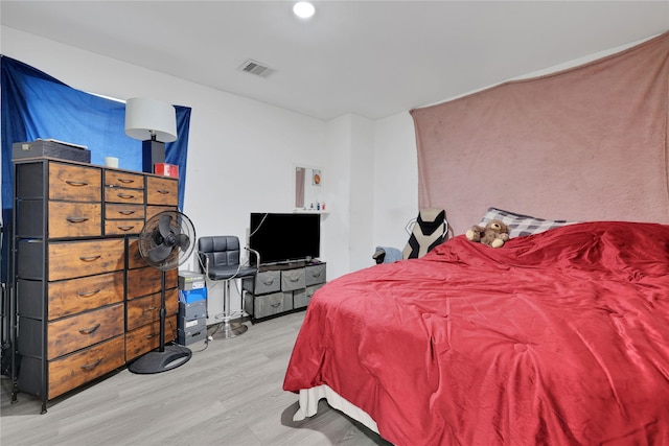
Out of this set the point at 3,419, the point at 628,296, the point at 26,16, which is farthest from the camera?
the point at 26,16

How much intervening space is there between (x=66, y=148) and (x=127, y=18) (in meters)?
1.03

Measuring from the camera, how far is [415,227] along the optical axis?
368 centimetres

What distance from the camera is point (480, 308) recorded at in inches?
52.8

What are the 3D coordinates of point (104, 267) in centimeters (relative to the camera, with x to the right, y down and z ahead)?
(-158, 31, 210)

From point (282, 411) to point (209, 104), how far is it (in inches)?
118

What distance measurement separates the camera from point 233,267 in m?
3.14

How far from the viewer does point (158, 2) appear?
201 centimetres

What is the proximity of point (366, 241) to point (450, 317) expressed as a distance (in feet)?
10.0

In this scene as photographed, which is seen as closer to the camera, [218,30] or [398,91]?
[218,30]

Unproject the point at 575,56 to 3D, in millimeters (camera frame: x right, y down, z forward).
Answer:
(2112, -1457, 2674)

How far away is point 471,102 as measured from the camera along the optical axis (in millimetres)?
3357

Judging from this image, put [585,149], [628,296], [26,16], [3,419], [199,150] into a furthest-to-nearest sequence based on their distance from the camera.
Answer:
[199,150]
[585,149]
[26,16]
[3,419]
[628,296]

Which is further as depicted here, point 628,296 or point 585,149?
point 585,149

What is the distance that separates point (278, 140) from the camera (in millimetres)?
3896

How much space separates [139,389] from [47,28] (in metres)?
2.70

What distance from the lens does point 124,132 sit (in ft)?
8.78

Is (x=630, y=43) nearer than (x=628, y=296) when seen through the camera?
No

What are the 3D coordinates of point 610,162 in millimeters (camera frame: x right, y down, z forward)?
(2282, -500, 2518)

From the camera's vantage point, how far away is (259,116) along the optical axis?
3709 mm

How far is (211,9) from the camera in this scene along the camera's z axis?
2072 millimetres

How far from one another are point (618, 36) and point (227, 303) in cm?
422

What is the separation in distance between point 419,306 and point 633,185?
234cm
